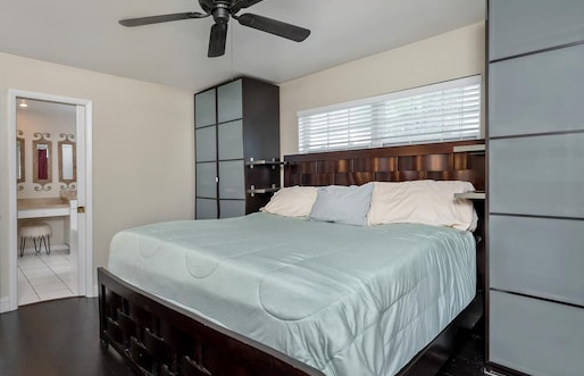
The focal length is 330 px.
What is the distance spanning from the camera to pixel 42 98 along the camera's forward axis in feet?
11.0

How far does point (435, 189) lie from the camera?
110 inches

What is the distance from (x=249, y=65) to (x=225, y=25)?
5.26 ft

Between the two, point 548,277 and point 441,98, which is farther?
point 441,98

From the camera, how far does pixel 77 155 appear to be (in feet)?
12.1

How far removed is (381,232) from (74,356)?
2383 millimetres

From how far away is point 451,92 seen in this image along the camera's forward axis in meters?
3.06

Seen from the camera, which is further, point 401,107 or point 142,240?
point 401,107

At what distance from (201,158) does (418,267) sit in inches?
139

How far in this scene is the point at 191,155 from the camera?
4.74m

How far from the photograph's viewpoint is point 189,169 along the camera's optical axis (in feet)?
15.5

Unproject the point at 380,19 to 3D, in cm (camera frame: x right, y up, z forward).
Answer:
(72, 138, 271)

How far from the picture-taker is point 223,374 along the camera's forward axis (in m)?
1.46

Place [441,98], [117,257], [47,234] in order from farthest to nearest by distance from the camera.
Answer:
1. [47,234]
2. [441,98]
3. [117,257]

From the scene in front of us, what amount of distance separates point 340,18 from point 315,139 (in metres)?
1.64

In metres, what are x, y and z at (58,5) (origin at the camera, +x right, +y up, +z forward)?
(-1.70, 1.33, 2.27)

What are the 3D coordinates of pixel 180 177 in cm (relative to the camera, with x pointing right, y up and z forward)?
(-158, 15, 460)

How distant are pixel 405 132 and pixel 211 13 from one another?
2.18 m

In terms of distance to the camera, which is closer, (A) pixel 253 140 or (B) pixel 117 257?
(B) pixel 117 257

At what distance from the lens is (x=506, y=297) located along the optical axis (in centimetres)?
228

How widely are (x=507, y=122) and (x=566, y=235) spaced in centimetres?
76

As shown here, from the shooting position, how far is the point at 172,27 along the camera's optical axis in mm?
2706

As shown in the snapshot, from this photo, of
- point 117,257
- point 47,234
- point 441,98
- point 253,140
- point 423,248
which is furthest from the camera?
point 47,234
